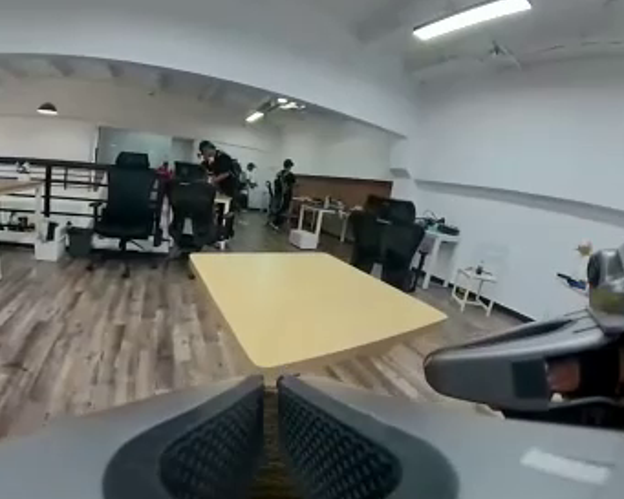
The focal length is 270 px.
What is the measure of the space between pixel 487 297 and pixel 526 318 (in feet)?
1.884

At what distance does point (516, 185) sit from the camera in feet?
10.103

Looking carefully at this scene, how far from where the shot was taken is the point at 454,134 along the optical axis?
147.30 inches

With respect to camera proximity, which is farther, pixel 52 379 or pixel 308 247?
pixel 308 247

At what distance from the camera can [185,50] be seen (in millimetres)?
2437

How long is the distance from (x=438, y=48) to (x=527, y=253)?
2998 millimetres

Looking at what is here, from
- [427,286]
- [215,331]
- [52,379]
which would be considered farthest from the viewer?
[427,286]

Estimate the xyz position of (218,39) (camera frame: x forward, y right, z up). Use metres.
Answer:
(2.570, -1.011, 2.431)

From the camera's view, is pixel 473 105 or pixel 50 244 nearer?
pixel 50 244

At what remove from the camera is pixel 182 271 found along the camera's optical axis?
2.622m

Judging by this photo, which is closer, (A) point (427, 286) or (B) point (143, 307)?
(B) point (143, 307)

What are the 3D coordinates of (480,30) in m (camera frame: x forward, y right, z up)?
(2.539, 2.086, 2.580)

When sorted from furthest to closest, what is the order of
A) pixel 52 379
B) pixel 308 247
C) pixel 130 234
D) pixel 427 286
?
pixel 308 247, pixel 427 286, pixel 130 234, pixel 52 379

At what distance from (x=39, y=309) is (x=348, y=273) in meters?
2.004

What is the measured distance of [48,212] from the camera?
221.3cm

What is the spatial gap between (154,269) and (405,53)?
456.8 cm

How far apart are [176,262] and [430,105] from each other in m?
4.406

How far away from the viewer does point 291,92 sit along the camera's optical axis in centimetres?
319.1

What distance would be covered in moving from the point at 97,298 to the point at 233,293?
1760 millimetres

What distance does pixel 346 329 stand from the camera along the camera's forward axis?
61.3 centimetres

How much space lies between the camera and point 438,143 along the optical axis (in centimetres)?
398.8

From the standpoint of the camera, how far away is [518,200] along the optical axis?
124.18 inches

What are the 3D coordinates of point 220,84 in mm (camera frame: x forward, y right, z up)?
(2962, -1089, 2047)
